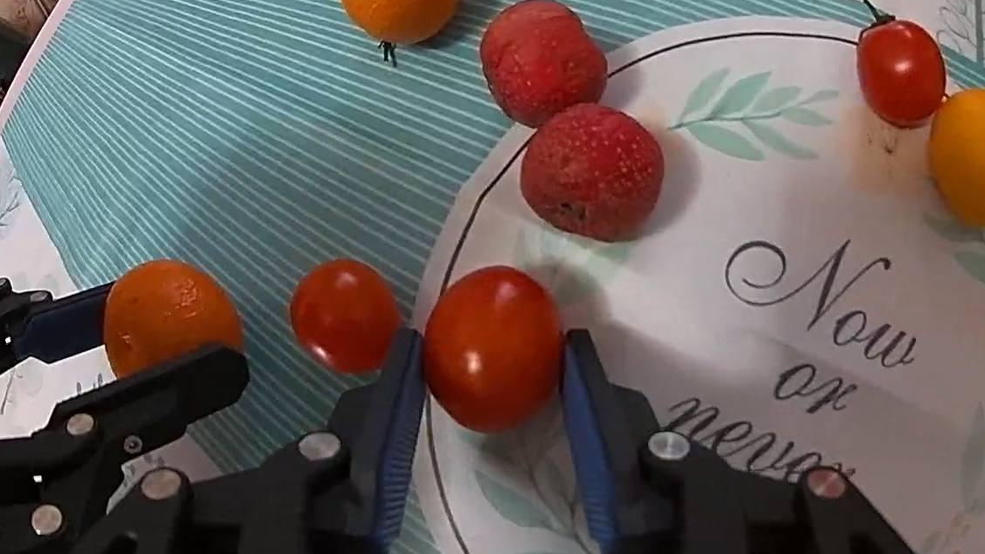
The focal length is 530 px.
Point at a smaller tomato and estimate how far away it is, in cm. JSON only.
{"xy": [342, 314], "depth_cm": 12.7}
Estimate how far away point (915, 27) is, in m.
0.106
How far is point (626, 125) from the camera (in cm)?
11.7
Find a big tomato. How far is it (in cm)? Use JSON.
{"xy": [492, 347], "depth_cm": 10.6}
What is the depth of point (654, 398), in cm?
12.0
